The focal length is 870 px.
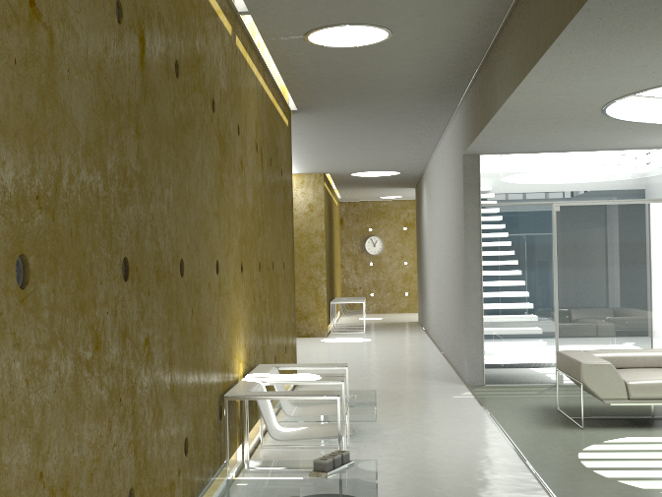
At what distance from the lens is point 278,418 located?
721cm

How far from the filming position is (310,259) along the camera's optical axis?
57.5 ft

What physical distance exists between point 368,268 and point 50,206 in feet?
75.2

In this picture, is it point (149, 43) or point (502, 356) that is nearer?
point (149, 43)

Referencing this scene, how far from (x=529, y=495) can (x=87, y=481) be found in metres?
3.35

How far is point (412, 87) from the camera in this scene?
9.28 m

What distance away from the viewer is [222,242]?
18.3ft

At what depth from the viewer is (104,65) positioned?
10.4 feet

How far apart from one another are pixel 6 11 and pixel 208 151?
9.33 ft

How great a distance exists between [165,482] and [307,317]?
44.7ft

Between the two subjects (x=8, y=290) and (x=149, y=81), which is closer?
(x=8, y=290)

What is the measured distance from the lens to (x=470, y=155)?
10301mm

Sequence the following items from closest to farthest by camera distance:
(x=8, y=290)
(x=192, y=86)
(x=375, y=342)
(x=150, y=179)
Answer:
(x=8, y=290) → (x=150, y=179) → (x=192, y=86) → (x=375, y=342)

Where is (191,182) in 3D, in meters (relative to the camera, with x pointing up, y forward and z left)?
(0.35, 4.65, 0.75)

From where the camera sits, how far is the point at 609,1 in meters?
4.34

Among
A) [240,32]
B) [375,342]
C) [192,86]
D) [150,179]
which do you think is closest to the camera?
[150,179]

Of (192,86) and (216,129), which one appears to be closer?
(192,86)

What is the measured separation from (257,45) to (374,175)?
434 inches

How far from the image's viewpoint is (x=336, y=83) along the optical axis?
895 centimetres

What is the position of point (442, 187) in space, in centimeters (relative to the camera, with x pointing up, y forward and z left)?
(93, 1340, -169)

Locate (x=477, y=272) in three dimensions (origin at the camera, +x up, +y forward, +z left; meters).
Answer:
(-0.28, 10.28, -1.71)

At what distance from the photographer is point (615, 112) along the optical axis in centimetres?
788

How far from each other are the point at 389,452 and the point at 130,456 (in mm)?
3637
